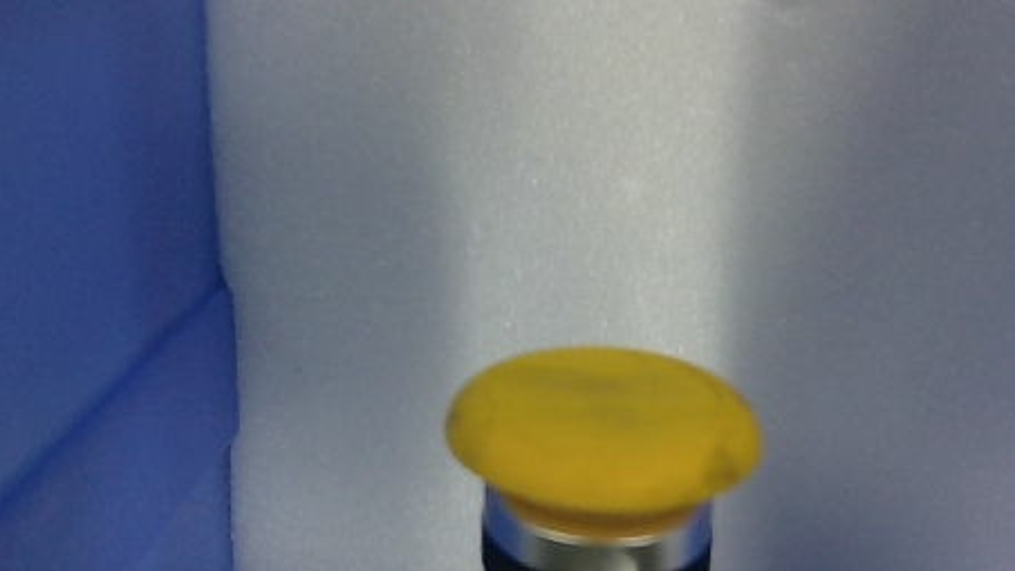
The breadth of the yellow button at column 597, row 437 is about 4.4 centimeters.
The distance between the camera and the yellow button at column 597, row 437 comes out to 14.3 centimeters.
